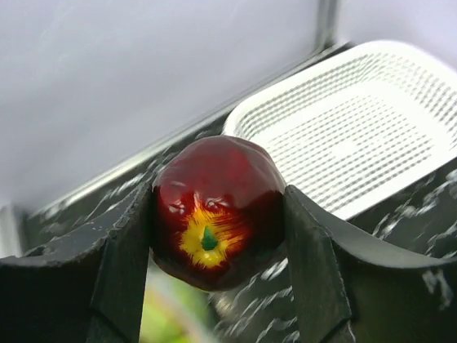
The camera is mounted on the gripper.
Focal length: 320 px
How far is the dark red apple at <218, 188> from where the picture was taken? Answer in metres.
0.119 metres
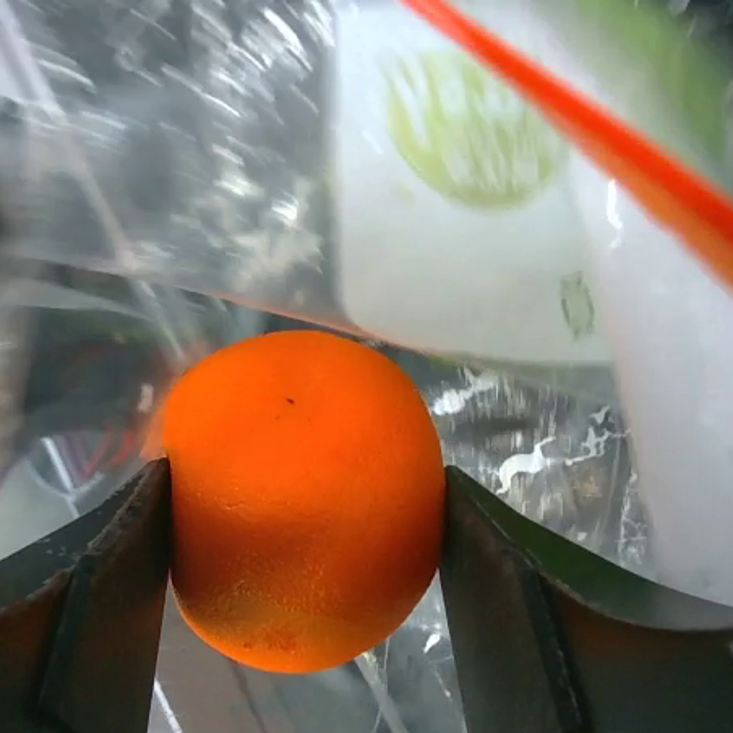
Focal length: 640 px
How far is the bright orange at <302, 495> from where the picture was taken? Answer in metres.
0.118 metres
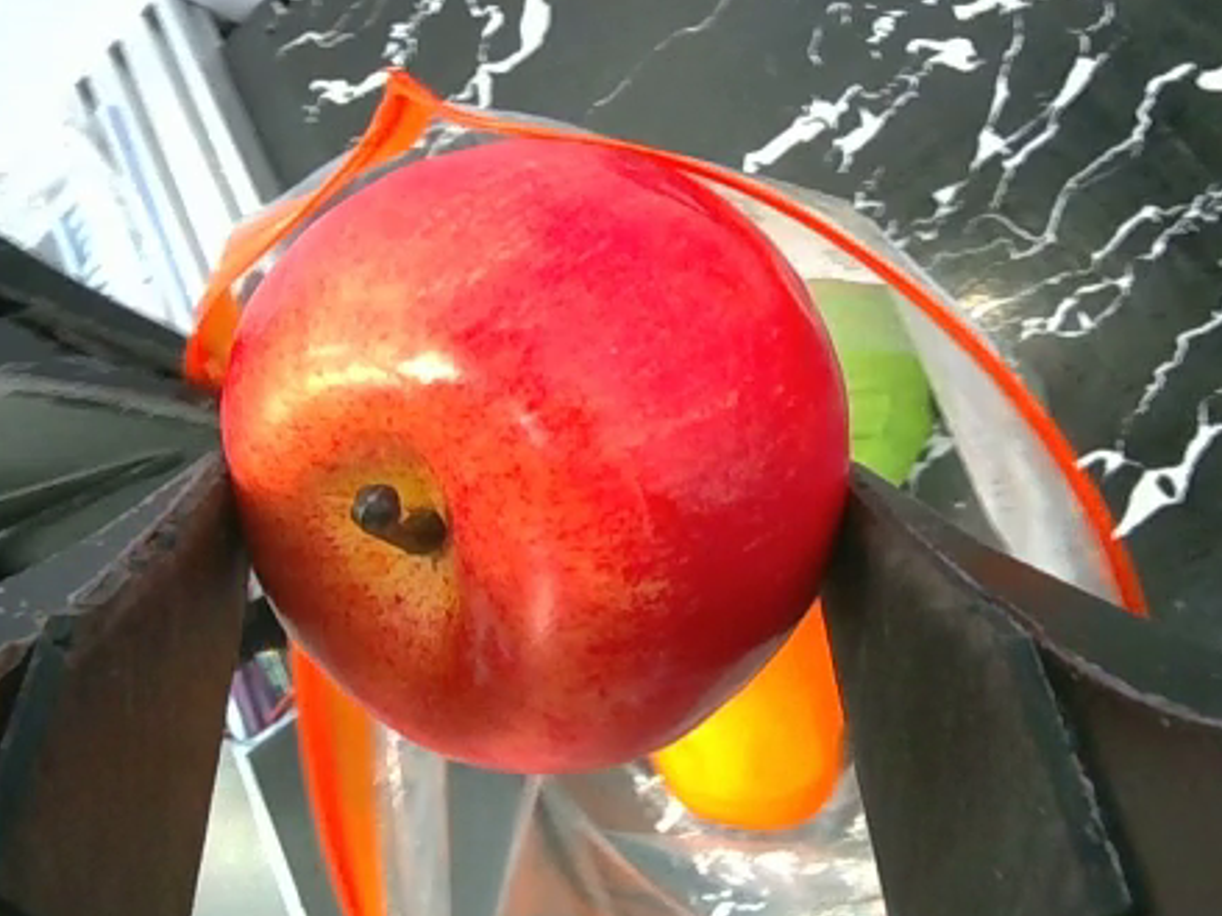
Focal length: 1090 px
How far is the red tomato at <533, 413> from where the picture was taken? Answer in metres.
0.105 metres
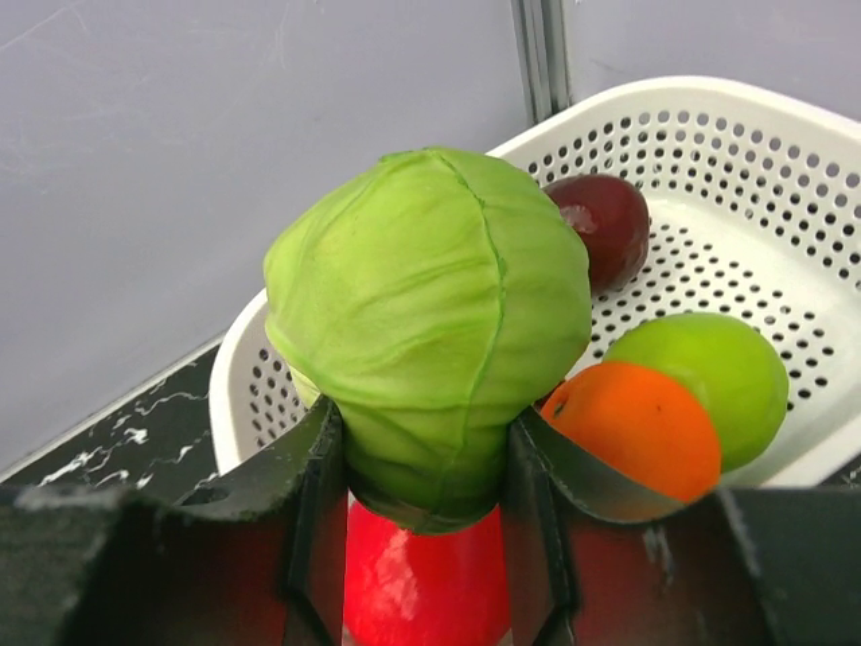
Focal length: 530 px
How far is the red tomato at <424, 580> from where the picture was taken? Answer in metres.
0.185 metres
